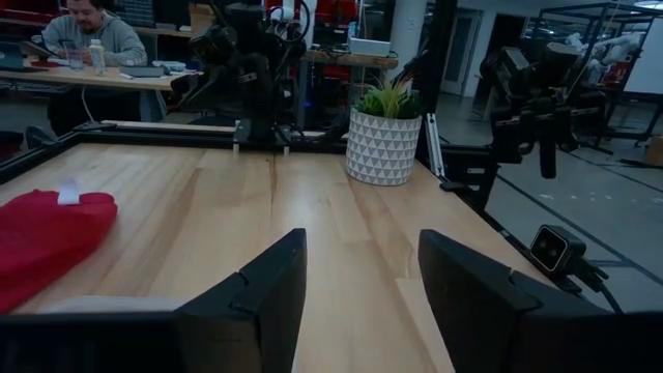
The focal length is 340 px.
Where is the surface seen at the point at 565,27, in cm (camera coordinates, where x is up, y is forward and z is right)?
(214.2, 437.9, 305.3)

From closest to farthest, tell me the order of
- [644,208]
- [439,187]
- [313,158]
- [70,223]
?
[70,223] < [439,187] < [313,158] < [644,208]

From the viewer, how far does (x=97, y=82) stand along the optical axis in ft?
6.039

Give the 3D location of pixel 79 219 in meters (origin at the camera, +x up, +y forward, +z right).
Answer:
(-0.030, 0.335, -0.257)

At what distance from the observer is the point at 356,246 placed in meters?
0.432

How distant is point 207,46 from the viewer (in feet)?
1.727

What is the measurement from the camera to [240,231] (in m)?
0.436

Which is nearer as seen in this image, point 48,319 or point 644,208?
point 48,319

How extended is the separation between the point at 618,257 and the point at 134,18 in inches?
204.50

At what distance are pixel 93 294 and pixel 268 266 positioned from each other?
1.060 feet

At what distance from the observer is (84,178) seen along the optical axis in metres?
0.532

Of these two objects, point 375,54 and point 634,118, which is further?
point 634,118

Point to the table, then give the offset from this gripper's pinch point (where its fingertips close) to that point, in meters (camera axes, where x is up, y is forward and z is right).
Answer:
(122, 80), offset (0.640, 1.775, -1.208)

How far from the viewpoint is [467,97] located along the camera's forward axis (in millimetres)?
5038

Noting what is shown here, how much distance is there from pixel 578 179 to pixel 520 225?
1643mm

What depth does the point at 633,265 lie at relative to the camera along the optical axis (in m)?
2.124

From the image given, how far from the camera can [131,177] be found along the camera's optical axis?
0.554 m

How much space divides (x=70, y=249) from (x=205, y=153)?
0.383 m
